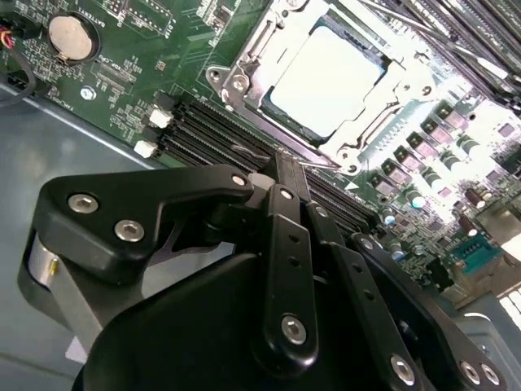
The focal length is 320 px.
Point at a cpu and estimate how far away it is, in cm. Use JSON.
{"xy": [326, 77], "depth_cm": 15.8}
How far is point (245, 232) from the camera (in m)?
0.115
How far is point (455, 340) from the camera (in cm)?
9.0
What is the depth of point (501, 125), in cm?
17.7
